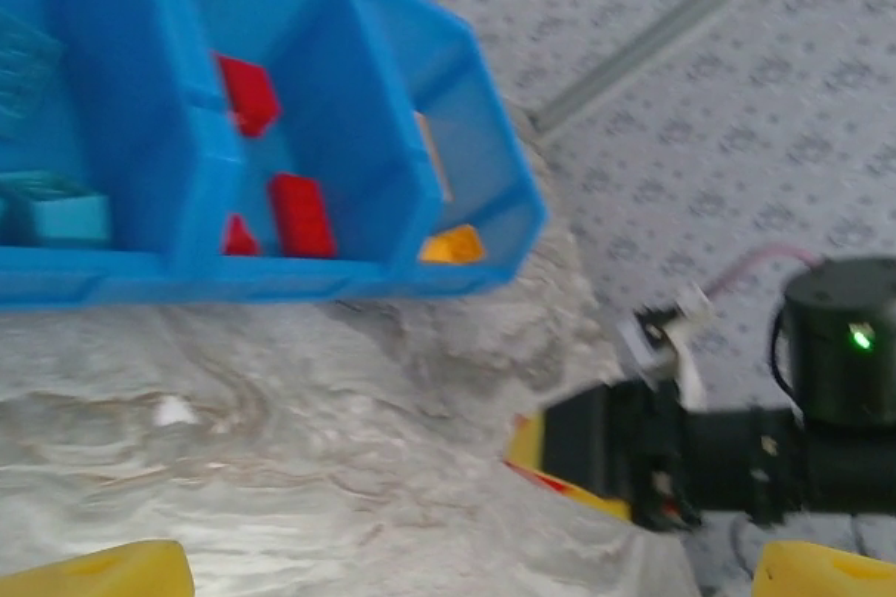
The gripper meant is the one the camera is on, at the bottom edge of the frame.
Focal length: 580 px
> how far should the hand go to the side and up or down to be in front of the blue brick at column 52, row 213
Adjust 7.8 inches left and 0.6 inches up.
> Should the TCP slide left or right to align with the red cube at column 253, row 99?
Easy: left.
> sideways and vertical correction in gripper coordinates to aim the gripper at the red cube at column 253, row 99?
Shift 6.0 inches left and 2.3 inches up.
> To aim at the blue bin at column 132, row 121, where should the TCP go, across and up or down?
About 6.8 inches left and 2.1 inches up.
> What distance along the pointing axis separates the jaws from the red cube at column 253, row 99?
The red cube at column 253, row 99 is 14.6 inches ahead.
